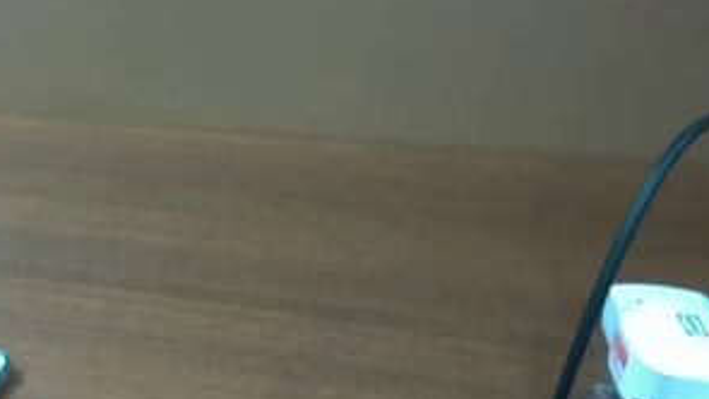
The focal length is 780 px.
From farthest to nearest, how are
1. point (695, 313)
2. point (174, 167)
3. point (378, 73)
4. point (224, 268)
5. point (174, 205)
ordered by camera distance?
point (378, 73) → point (174, 167) → point (174, 205) → point (224, 268) → point (695, 313)

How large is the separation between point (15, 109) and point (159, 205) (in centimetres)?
21.9

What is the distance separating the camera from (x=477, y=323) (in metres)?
0.445

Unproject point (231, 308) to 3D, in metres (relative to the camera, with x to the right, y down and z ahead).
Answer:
(-0.069, 0.060, 0.431)

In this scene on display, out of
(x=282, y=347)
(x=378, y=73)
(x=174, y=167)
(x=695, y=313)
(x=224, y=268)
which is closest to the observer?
(x=695, y=313)

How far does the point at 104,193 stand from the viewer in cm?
53.6

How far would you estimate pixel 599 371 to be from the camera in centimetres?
41.7

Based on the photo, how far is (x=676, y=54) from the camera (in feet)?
2.009

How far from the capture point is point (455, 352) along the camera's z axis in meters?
0.419

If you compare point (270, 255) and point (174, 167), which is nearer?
point (270, 255)

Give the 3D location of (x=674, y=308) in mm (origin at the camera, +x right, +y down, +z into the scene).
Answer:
(132, 45, 367)

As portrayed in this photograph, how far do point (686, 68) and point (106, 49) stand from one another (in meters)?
0.440

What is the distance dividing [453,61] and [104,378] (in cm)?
37.0

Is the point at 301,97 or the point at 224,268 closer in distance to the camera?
the point at 224,268

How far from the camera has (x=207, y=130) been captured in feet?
2.112

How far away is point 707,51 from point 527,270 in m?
0.238

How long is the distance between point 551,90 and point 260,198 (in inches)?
9.48

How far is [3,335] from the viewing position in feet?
1.276

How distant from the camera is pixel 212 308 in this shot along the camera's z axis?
16.89 inches

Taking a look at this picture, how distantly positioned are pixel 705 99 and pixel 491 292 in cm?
26.9

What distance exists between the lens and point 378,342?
420mm

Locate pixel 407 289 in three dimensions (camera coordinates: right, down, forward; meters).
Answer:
(0.028, 0.051, 0.466)

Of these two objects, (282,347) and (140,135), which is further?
(140,135)
